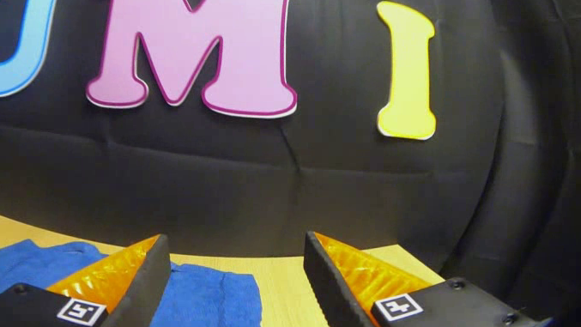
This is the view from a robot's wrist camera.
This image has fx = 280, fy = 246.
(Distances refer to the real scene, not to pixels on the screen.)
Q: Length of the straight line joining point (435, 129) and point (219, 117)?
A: 45.6 centimetres.
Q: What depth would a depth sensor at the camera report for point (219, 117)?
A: 42.1 centimetres.
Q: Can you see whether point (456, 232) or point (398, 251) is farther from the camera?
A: Point (456, 232).
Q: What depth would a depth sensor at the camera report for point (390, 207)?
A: 57.4 centimetres.
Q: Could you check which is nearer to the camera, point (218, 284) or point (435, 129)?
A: Point (218, 284).
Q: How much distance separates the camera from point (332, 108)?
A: 46.3 centimetres.
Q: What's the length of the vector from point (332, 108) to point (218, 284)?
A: 39.1 centimetres.
